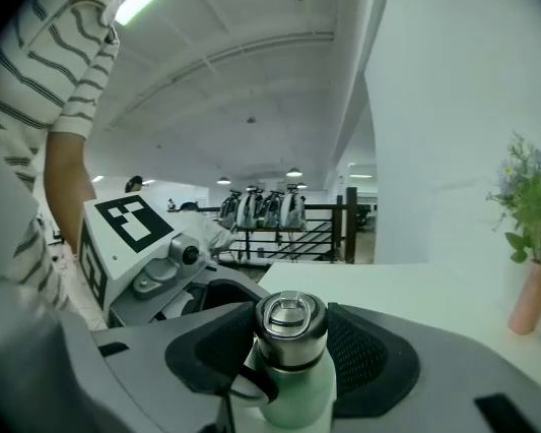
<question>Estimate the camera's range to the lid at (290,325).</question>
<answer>75 mm</answer>
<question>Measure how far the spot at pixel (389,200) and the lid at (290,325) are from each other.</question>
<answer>982 mm</answer>
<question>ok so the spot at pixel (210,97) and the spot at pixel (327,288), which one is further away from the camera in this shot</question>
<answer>the spot at pixel (210,97)</answer>
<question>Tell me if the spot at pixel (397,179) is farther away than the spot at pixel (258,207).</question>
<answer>no</answer>
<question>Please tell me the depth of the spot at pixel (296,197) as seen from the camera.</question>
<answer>1757 mm</answer>
